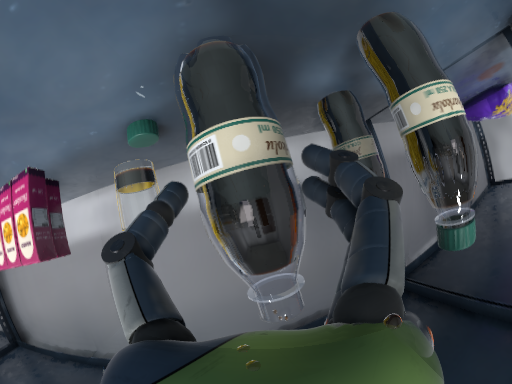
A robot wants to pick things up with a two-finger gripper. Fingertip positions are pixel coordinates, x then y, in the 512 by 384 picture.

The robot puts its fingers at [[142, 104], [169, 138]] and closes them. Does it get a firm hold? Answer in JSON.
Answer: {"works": false, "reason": "slips"}

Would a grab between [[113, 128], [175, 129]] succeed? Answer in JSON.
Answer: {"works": false, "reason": "blocked"}

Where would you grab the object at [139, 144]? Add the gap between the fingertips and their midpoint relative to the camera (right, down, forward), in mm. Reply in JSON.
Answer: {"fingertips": [[126, 116], [161, 138]], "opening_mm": 64, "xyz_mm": [-102, -59, 160]}

